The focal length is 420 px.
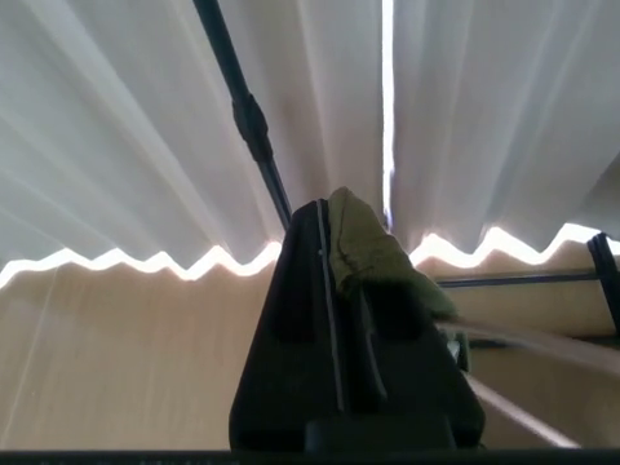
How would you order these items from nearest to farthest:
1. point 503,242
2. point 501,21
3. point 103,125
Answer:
1. point 501,21
2. point 103,125
3. point 503,242

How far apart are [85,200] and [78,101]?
1.105 ft

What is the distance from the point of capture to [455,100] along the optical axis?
2.157 ft

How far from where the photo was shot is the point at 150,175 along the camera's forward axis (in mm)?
858

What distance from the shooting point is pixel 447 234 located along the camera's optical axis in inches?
41.32

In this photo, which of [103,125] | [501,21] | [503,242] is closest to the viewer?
[501,21]

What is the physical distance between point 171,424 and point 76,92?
897 millimetres

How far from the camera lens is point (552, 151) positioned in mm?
747

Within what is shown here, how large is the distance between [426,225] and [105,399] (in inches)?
40.42

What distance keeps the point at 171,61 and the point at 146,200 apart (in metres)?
0.42

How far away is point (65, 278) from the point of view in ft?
4.42

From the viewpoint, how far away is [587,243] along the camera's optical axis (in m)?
1.10

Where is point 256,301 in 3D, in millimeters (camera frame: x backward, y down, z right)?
(-1215, 200, -158)

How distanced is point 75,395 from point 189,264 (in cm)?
51.6

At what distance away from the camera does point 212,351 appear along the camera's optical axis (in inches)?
46.78

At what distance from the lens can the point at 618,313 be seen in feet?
3.42

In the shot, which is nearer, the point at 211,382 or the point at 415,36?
the point at 415,36

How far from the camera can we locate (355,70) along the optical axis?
60.8 cm

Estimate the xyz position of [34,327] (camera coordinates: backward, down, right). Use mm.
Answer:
(-1310, 306, -890)

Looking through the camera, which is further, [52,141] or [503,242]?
[503,242]

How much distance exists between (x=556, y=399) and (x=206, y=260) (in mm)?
989

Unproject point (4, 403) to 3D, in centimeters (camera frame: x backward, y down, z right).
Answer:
(-123.4, 52.4, -93.4)

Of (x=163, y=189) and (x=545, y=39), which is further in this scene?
(x=163, y=189)
